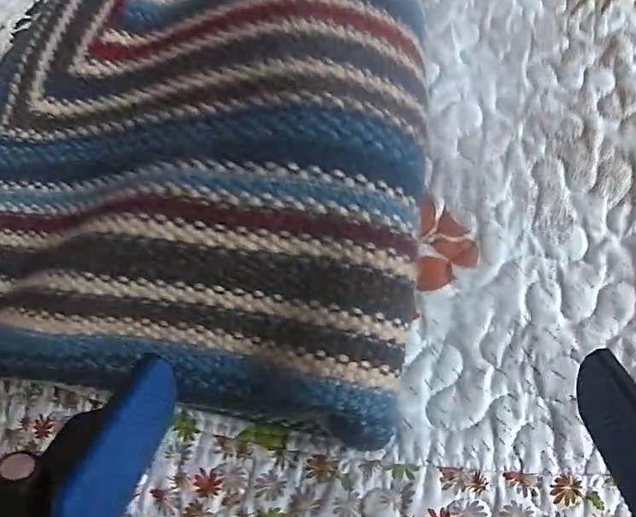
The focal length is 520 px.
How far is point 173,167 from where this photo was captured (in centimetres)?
19.9

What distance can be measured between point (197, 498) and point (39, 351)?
0.300 ft

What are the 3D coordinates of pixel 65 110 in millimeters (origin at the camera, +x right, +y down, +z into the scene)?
(-130, -71, 235)

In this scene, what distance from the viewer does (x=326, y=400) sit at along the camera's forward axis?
0.570 feet

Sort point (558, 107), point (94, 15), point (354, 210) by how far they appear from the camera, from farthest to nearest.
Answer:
point (94, 15), point (558, 107), point (354, 210)

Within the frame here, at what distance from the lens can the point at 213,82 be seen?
206mm

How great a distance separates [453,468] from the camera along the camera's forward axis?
182 mm

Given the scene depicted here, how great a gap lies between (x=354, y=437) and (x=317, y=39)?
15.3 centimetres

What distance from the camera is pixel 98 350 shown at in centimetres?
19.5

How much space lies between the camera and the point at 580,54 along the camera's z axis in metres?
0.219

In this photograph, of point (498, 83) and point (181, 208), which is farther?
point (498, 83)

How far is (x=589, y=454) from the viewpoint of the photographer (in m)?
0.170

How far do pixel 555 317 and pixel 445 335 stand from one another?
4.5cm

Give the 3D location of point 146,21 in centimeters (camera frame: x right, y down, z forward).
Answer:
(-9.7, -12.5, 25.2)

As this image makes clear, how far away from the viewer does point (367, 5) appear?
20.5 cm

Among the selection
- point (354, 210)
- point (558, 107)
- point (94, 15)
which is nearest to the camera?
point (354, 210)

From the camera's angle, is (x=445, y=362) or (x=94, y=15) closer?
(x=445, y=362)

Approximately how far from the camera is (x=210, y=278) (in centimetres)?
18.8

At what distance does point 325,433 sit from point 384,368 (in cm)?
4.5

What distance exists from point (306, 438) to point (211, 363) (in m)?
0.051

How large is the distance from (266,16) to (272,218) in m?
0.091

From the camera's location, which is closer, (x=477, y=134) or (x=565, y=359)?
(x=565, y=359)

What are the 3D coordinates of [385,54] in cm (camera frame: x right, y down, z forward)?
(2.6, -8.2, 19.8)
